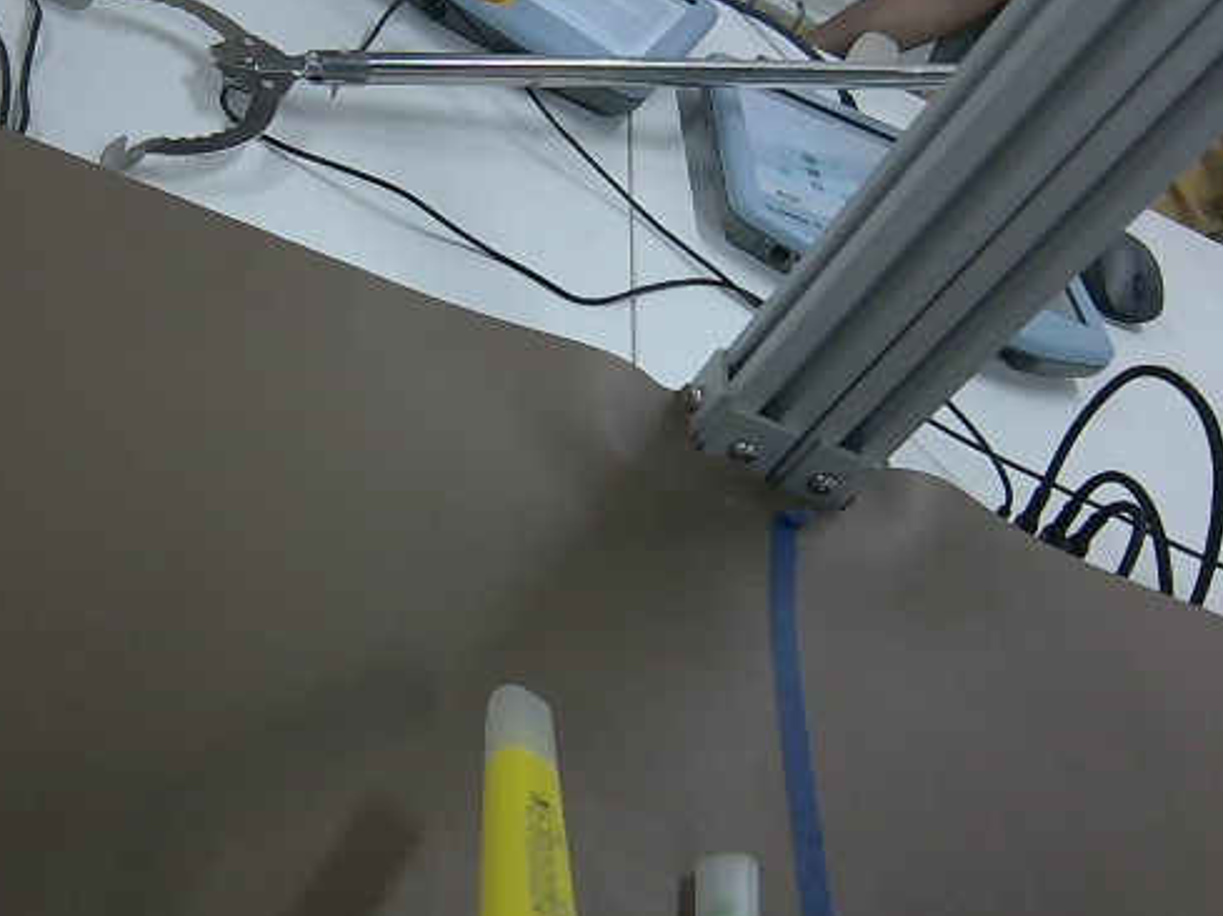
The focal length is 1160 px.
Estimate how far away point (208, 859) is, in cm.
25.1
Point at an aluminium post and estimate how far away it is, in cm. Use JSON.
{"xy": [946, 264], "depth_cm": 34.8}
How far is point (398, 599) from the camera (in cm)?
31.8
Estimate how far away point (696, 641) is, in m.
0.351
